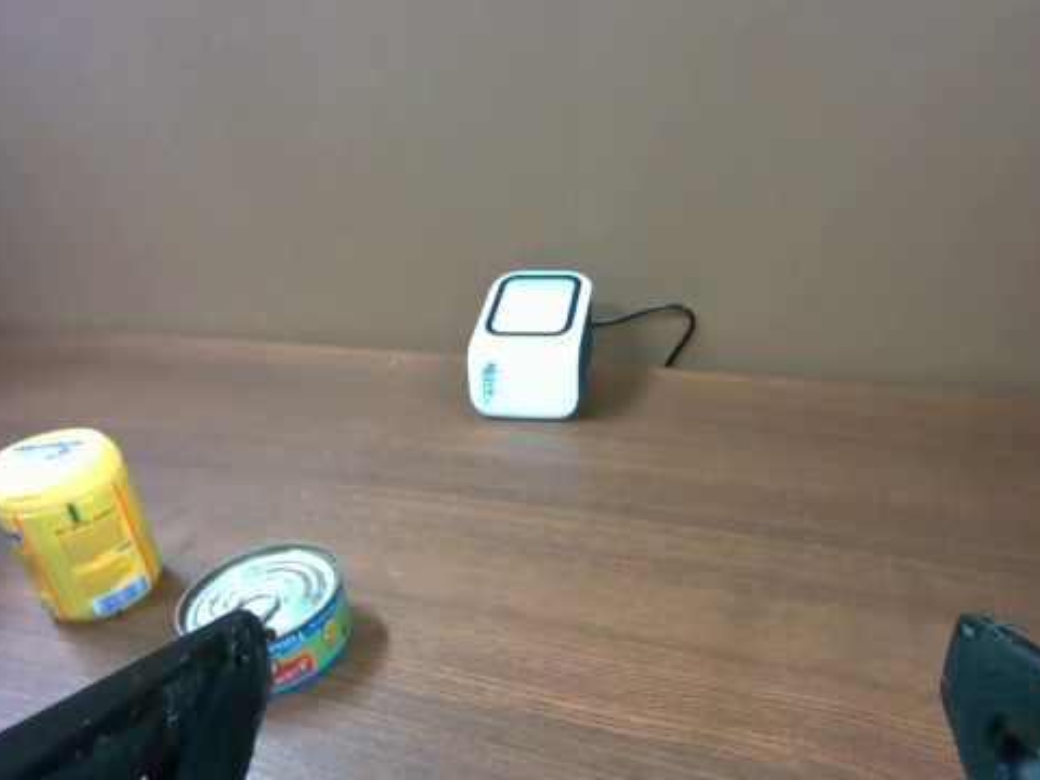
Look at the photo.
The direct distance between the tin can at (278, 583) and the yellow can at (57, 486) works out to 11.6 cm.
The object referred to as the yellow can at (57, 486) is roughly 9.8 cm long.
